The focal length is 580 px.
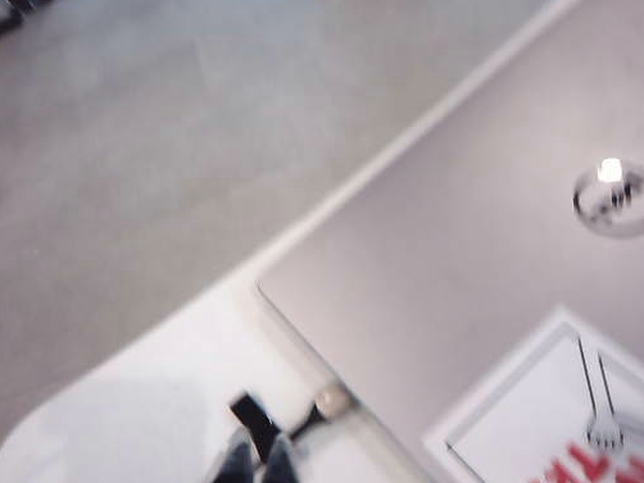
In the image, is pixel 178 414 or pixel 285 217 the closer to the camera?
pixel 178 414

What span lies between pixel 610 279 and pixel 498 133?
0.348 ft

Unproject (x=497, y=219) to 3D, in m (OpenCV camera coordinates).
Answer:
(0.092, -0.012, 0.307)

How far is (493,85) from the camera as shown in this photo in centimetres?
35.6

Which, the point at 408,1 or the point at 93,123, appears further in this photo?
the point at 93,123

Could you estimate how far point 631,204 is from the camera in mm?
289

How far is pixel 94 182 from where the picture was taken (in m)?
1.538

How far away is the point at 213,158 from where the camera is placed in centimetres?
144.0

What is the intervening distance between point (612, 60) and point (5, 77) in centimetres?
211.6

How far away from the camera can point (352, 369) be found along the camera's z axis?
0.948 ft

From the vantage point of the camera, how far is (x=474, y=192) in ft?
1.050

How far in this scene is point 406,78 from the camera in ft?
4.512

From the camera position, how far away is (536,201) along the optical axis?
12.05 inches

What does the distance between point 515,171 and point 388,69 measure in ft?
3.795

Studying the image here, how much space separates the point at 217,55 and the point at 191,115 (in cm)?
22.7

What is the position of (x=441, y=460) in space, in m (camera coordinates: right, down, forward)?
(0.052, 0.095, 0.255)

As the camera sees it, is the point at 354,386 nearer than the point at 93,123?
Yes
